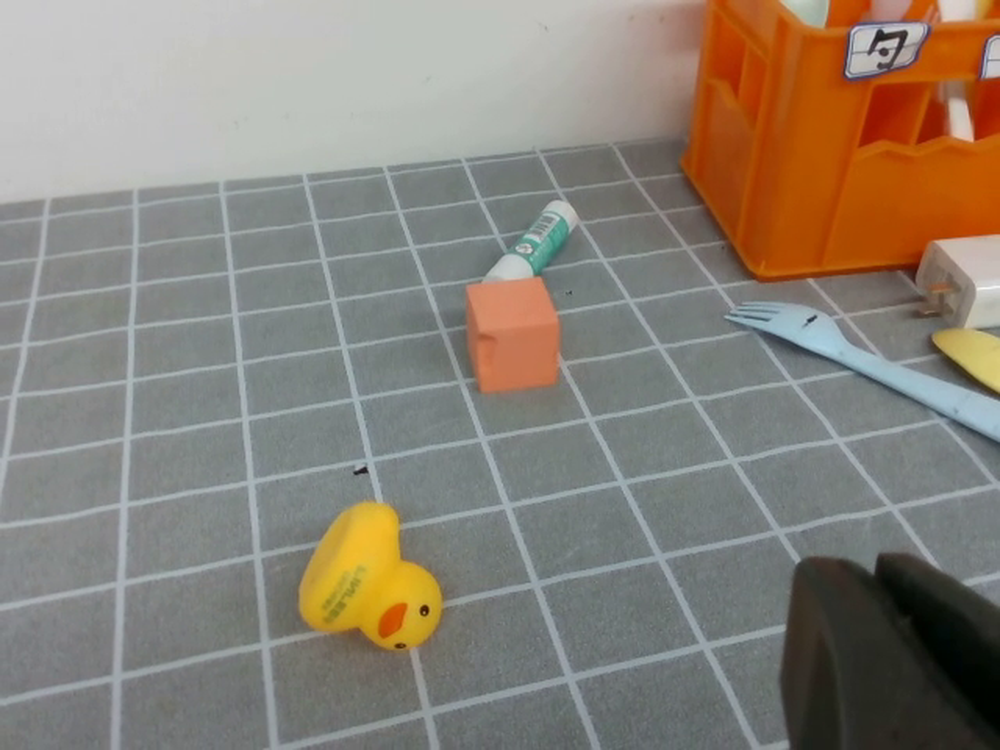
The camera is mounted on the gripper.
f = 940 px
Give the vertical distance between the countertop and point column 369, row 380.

0 millimeters

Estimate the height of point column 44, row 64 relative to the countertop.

77 millimeters

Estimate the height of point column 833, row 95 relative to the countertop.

104 millimeters

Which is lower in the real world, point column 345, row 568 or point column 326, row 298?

Point column 326, row 298

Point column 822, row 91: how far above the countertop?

106 millimeters

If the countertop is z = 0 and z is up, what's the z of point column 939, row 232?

23 millimeters

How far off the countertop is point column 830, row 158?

72 millimeters

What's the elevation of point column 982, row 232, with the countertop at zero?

20 millimeters

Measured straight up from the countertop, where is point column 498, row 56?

60 millimeters

